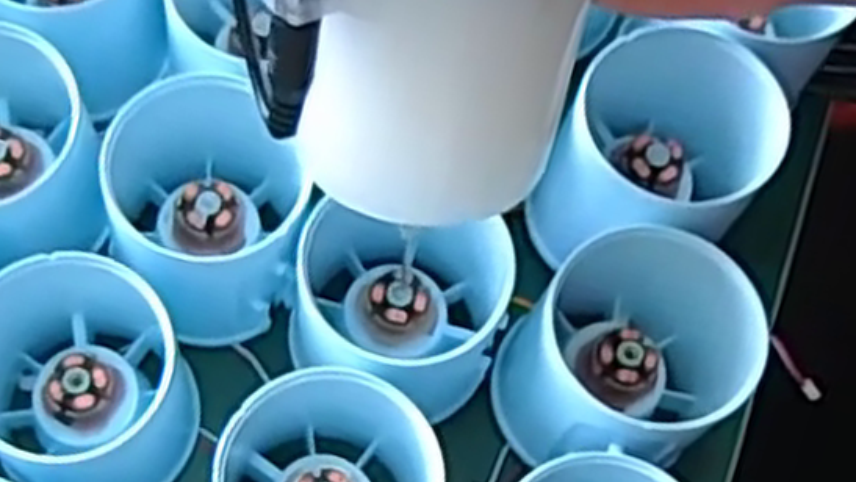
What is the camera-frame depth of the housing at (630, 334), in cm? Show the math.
Edges: (494, 358), (768, 358)
True span across the line of sight ≈ 6.9 cm
Span in the image = 768 - 494 = 274 px
Focal length ≈ 1140 px
Depth = focal length × true span / span in the image = 1140 × 6.9 / 274 = 28.7 cm
